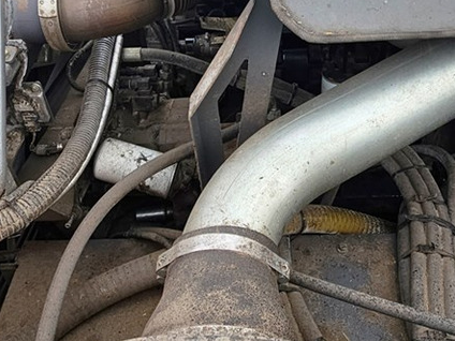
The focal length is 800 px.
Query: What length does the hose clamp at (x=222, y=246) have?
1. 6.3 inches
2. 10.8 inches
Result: 1.
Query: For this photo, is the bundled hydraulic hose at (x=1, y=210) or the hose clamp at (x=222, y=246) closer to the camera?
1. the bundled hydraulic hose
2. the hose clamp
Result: 2.
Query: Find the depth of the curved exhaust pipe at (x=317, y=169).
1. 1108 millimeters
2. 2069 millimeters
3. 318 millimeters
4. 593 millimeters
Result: 1.
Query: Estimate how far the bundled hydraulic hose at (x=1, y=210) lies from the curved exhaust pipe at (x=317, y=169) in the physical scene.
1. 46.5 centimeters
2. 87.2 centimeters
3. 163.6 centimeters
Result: 1.
